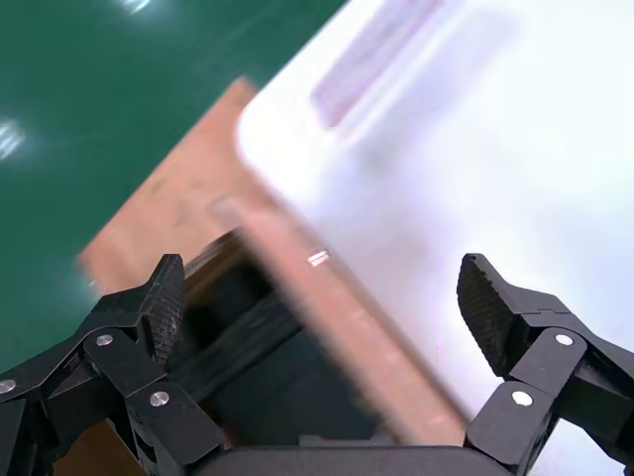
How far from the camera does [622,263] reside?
38.7 cm

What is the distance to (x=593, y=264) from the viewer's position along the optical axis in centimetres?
39.1

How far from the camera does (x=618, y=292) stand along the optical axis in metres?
0.388

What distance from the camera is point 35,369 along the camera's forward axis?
0.093 meters

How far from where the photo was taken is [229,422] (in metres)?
0.489
